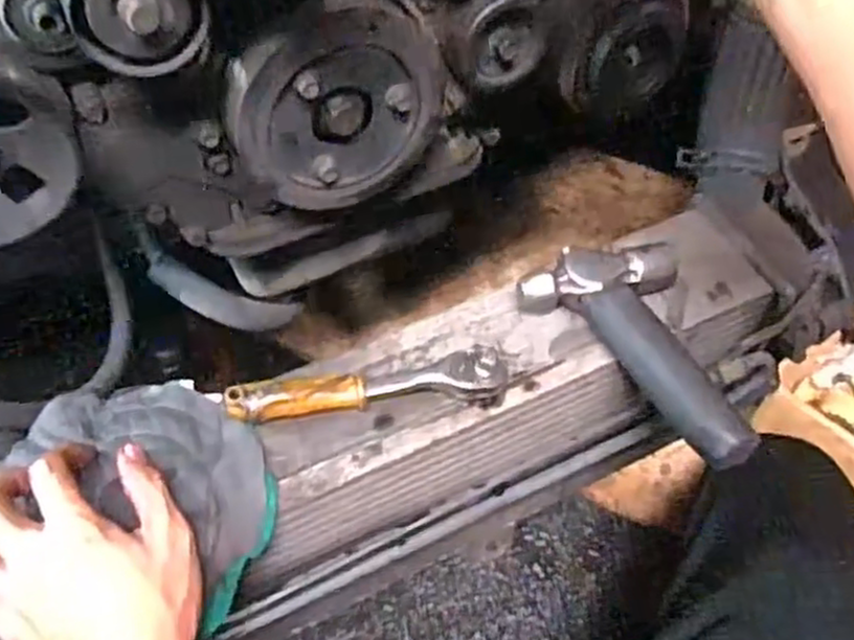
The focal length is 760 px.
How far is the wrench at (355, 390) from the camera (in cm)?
49.5
